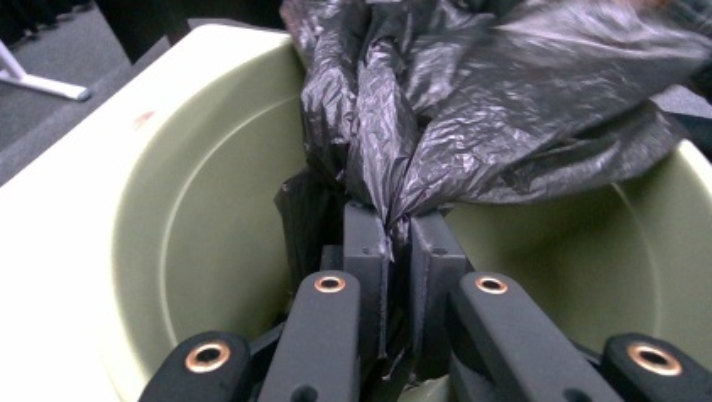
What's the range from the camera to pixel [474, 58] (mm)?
130 mm

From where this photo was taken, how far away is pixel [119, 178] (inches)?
5.3 in

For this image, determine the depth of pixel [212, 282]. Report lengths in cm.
17.8 cm

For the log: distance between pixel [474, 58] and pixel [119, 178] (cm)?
13.7 cm

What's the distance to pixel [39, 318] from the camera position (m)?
0.304 m

